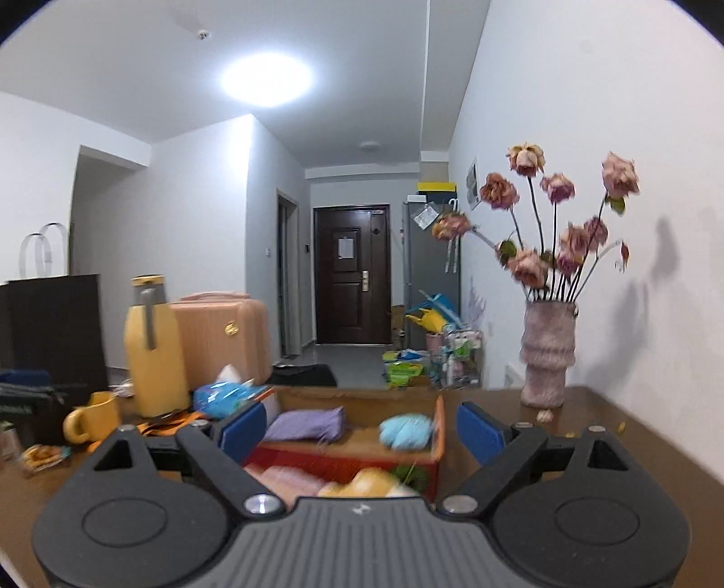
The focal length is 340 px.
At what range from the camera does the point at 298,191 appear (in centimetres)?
429.9

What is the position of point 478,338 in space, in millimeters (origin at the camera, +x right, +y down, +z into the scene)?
(758, 78, 2154)

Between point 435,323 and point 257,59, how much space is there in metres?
2.544

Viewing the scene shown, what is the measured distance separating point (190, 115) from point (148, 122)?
459 mm

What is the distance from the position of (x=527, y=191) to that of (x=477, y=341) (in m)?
1.142

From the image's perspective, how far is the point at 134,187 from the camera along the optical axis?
288.1cm

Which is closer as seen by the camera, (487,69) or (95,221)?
(487,69)

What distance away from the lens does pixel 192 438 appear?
78 millimetres

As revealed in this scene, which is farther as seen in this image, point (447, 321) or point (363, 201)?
point (363, 201)

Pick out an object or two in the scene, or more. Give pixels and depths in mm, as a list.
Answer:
- purple cloth [308,425]: 560 mm
- yellow mug [91,423]: 455 mm
- box [438,425]: 475 mm

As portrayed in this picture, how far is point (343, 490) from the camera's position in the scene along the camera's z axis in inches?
13.68

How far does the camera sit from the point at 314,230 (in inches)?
191.87

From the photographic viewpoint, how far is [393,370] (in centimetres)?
299.0

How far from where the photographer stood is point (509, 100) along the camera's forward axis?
1.212m

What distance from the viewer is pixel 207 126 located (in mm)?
2716

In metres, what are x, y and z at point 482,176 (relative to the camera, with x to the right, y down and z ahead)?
(0.774, -0.982, 1.947)

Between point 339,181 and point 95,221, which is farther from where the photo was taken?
point 339,181

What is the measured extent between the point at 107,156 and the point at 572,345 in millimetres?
3869
